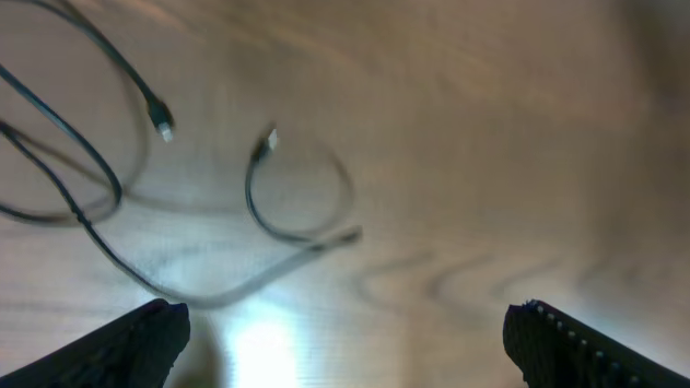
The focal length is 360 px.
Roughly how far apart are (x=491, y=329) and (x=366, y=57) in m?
0.36

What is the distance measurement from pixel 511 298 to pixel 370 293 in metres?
0.20

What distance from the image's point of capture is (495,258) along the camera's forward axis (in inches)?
17.01

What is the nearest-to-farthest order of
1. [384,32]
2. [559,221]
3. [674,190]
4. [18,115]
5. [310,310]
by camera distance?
[18,115] < [384,32] < [310,310] < [559,221] < [674,190]

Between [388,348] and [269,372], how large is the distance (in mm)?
135

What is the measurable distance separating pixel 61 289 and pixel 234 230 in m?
0.15

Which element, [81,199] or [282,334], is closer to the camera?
[81,199]

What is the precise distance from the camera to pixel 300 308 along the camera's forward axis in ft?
1.21

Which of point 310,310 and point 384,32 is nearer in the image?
point 384,32

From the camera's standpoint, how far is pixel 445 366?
43.8 centimetres

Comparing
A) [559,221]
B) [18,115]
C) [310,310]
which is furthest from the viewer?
[559,221]

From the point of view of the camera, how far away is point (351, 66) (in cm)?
34.2

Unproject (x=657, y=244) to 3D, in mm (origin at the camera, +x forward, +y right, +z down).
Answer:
(516, 465, 75)

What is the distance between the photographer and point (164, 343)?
0.09 meters

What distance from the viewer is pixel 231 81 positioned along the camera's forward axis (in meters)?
0.31

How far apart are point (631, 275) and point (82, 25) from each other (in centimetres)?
71.3

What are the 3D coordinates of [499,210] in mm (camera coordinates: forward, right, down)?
(422, 185, 20)

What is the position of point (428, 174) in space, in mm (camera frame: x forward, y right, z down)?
(385, 90, -21)

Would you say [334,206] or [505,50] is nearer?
[334,206]

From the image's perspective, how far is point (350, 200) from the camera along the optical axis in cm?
36.4

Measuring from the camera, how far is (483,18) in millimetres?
375

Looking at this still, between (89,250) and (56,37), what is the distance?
6.72 inches

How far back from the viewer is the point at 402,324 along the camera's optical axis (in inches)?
16.08
